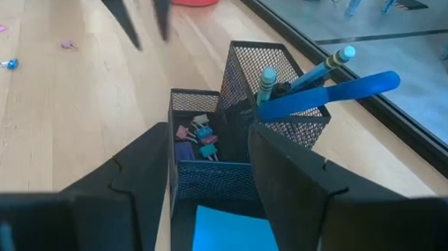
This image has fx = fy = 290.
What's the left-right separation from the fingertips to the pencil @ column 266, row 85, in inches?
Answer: About 1.9 in right.
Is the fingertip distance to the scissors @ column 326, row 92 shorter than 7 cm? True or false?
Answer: false
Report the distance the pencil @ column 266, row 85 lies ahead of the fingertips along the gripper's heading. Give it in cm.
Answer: 10.0 cm or so.
